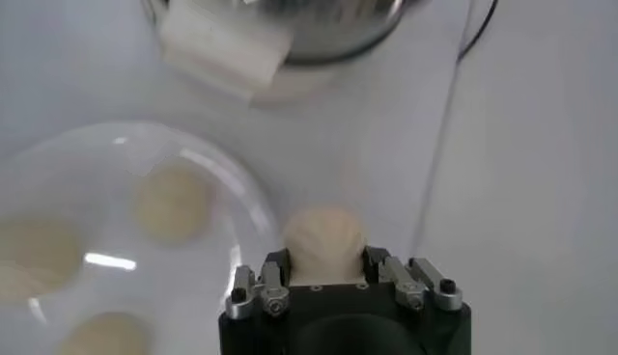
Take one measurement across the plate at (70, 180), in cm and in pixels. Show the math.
True span ≈ 22.0 cm
Edge pixels: (140, 122), (140, 317)
Span in the image = 317 − 122 = 195 px
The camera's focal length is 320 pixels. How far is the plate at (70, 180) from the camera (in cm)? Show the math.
Depth = focal length × true span / span in the image = 320 × 22.0 / 195 = 36.1 cm
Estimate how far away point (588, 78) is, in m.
0.679
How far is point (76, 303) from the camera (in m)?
0.337
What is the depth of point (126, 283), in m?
0.354
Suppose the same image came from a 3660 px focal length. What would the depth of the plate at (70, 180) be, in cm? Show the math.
Depth = focal length × true span / span in the image = 3660 × 22.0 / 195 = 412.9 cm
